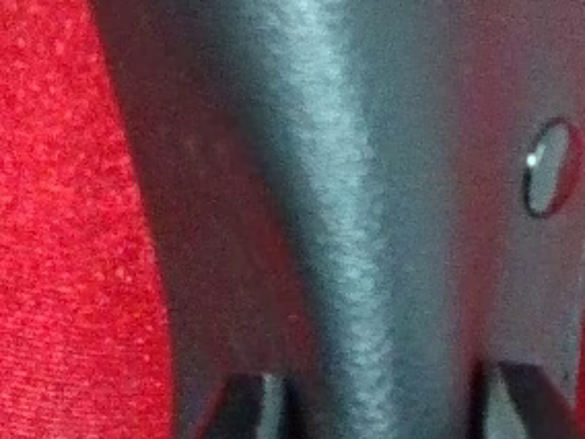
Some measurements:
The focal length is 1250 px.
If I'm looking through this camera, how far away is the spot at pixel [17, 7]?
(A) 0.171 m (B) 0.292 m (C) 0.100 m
(A) 0.171 m
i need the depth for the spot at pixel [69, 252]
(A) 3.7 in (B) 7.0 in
(B) 7.0 in
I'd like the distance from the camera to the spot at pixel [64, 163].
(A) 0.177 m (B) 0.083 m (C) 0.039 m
(A) 0.177 m
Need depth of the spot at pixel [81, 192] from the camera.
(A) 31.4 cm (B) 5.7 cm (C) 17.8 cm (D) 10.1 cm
(C) 17.8 cm
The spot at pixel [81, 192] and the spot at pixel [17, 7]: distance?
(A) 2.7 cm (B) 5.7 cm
(A) 2.7 cm
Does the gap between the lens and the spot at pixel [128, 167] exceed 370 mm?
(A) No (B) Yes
(A) No
